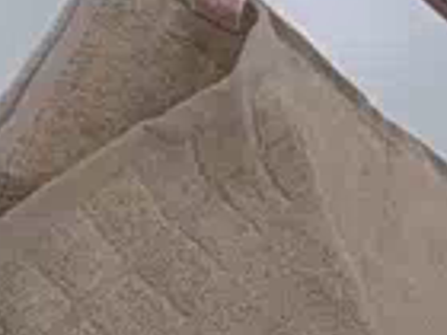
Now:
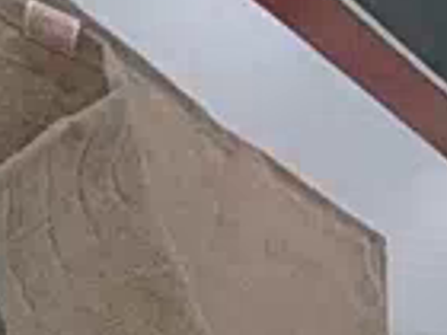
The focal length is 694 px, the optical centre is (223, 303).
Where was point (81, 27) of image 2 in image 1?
out of view
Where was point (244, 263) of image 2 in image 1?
[411, 265]
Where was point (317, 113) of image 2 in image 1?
out of view
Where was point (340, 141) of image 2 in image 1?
out of view
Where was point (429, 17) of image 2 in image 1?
out of view
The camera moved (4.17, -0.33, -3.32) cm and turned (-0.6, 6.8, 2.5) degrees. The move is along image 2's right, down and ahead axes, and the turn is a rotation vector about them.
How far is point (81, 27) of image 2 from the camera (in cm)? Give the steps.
In image 1: out of view, so can't triangulate
Estimated depth ≈ 39.0 cm
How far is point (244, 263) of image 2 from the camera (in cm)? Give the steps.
In image 1: (411, 265)
Lens distortion: small
With the camera's turn undone = (411, 265) rotated by (0.6, -6.8, -2.5) degrees = (323, 253)
Parallax in x = 323 - 244 = 79 px
Pixels from centre = 323 - 223 = 100 px
Depth = (focal length * move right - pixels from centre * move ahead) / parallax = (694 * 4.17 - 100 * (-3.32)) / 79 = (2893.98 - (-332)) / 79 = 3225.98 / 79 = 40.8 cm
